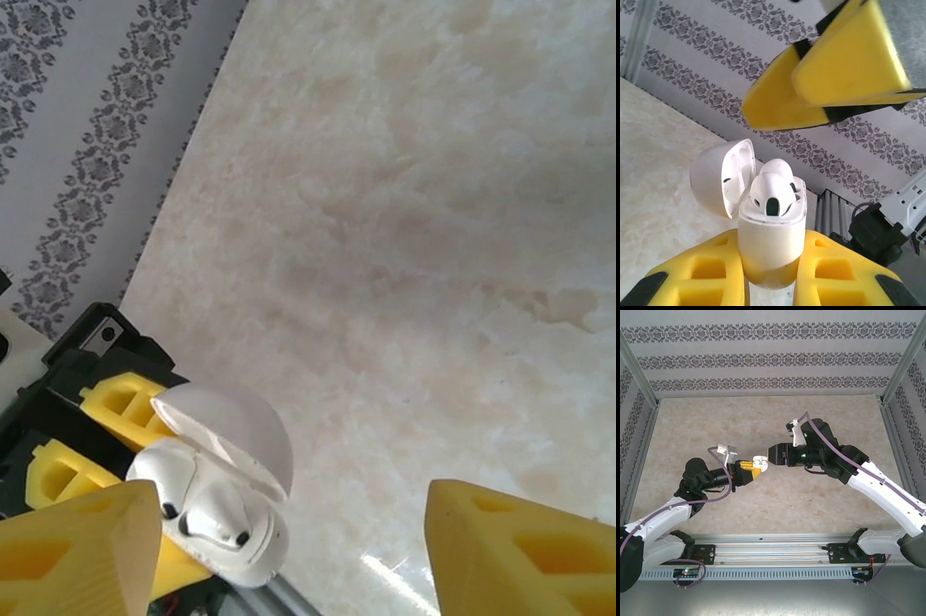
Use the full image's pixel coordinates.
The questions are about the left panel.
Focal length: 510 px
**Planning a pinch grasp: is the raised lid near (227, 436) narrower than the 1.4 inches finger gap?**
yes

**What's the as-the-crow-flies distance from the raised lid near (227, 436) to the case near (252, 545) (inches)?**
1 inch

